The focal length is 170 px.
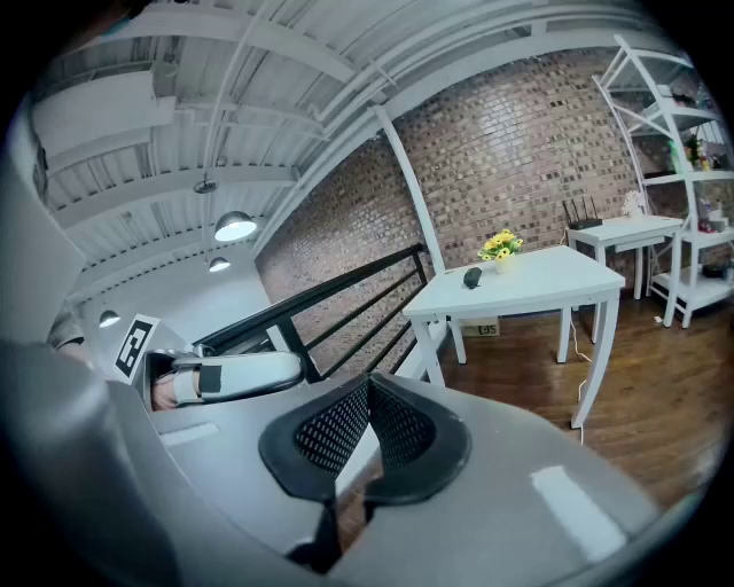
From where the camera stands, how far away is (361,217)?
212.2cm

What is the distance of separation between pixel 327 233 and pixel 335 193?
631 mm

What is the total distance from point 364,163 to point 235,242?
5.021 meters

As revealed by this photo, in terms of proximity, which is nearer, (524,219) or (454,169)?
(524,219)

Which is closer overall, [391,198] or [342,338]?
[391,198]

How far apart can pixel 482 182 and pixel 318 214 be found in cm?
228.4

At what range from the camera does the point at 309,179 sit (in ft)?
7.761

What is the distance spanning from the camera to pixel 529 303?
42.0 centimetres

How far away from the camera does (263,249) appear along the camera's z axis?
173.90 inches

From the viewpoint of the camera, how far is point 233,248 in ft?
15.196

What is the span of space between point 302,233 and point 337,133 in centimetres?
179.0

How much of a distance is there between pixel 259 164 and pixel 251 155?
27.1cm

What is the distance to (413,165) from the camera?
4.986ft

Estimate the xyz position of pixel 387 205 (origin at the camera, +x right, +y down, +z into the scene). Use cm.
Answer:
(20.2, -96.1, 186.3)

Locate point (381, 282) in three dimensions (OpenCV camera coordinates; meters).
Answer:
(0.160, -0.094, 2.302)

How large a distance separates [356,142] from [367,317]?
2429mm

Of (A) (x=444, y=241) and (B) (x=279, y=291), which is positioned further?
(B) (x=279, y=291)

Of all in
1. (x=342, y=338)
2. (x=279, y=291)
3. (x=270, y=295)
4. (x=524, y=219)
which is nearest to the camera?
(x=524, y=219)

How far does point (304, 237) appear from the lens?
3018mm

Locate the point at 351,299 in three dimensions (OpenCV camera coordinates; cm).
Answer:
(-29.0, 16.5, 279.0)

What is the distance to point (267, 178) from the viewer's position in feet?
7.024

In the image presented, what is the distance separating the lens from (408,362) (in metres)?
1.312

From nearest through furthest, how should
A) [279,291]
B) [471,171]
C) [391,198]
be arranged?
[471,171], [391,198], [279,291]
